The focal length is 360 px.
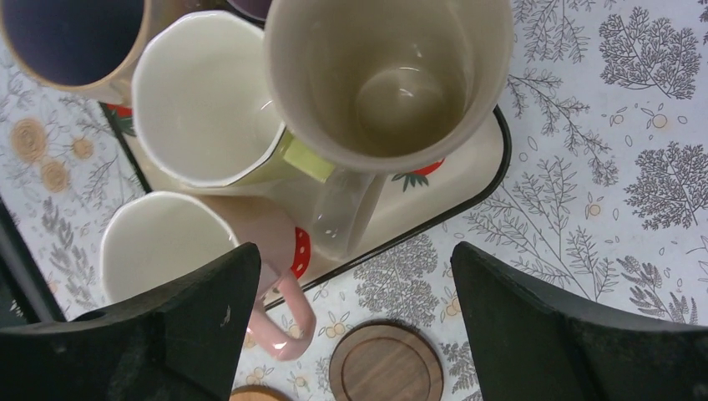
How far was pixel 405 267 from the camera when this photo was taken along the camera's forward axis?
0.916ft

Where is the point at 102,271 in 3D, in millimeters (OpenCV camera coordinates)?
(-133, 35, 186)

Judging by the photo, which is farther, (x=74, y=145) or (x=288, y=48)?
(x=74, y=145)

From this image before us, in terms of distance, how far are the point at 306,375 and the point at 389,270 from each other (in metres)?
0.114

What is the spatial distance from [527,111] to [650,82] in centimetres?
8.2

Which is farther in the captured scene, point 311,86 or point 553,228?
point 553,228

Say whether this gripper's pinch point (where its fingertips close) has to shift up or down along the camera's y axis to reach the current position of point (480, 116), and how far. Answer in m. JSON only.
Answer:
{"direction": "up", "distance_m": 0.050}

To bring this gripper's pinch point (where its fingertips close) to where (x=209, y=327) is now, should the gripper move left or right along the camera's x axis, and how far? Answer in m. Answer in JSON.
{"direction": "left", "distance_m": 0.040}

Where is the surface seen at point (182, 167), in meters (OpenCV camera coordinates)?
(-0.088, -0.019, 0.180)

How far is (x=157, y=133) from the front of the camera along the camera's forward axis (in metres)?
0.184

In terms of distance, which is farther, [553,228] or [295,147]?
[553,228]

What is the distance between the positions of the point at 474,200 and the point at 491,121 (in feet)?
0.183

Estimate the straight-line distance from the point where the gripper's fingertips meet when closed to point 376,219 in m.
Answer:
0.126

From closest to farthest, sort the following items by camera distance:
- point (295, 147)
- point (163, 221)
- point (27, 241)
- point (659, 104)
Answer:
point (295, 147)
point (163, 221)
point (659, 104)
point (27, 241)

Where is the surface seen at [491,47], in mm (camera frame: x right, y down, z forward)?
(51, -60, 136)

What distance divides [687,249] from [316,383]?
29.2cm

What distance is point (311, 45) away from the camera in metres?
0.153

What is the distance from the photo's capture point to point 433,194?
0.266 metres

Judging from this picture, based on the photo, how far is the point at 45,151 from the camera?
323 mm

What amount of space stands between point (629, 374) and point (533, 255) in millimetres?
228

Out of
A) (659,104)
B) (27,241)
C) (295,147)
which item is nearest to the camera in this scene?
(295,147)

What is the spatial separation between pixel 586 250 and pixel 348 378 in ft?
0.669

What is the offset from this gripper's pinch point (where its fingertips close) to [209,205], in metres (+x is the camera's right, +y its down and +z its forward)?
(-0.072, -0.018, 0.028)

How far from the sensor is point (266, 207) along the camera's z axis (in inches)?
9.26

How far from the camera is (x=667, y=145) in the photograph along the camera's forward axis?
24.5 centimetres

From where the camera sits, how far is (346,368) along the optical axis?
0.942 ft

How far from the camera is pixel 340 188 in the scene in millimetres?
162
